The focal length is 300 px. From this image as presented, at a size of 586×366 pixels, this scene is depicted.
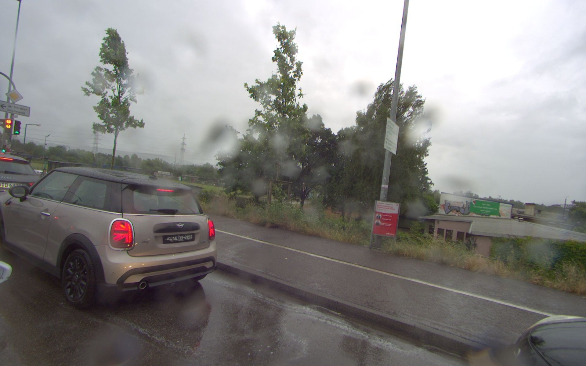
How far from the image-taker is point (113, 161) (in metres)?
17.2

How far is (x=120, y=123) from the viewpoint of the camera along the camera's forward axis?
16.8 meters

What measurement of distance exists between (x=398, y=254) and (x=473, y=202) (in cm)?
4966

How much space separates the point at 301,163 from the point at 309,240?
3341 cm

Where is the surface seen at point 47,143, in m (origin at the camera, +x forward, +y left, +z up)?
(19.50, 16.00, 2.96)

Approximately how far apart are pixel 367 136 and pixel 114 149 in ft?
78.5

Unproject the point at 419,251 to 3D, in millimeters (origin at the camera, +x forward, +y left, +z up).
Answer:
(7778, -3230, -1487)

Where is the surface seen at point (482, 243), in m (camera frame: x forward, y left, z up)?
(16.68, -10.43, -2.77)

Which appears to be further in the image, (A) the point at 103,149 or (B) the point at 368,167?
(B) the point at 368,167

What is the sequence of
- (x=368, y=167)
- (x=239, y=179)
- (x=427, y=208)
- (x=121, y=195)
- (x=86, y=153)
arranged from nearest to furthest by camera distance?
(x=121, y=195)
(x=86, y=153)
(x=368, y=167)
(x=239, y=179)
(x=427, y=208)

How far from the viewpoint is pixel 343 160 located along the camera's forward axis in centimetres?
3837

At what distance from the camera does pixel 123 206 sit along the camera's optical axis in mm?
3272

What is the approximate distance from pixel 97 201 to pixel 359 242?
6.71m

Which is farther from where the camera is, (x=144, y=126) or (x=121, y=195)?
(x=144, y=126)

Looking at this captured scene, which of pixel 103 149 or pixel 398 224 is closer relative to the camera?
pixel 398 224

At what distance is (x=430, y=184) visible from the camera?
51981 mm

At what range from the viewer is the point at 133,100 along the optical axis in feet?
60.5

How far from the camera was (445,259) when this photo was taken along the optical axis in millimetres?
7233

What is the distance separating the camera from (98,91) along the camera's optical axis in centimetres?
1624

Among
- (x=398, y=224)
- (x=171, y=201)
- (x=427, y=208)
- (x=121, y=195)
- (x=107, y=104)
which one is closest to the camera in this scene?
(x=121, y=195)

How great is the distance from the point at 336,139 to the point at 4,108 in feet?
106

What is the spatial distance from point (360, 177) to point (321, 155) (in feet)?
22.7

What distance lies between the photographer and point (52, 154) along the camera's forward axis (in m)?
19.6
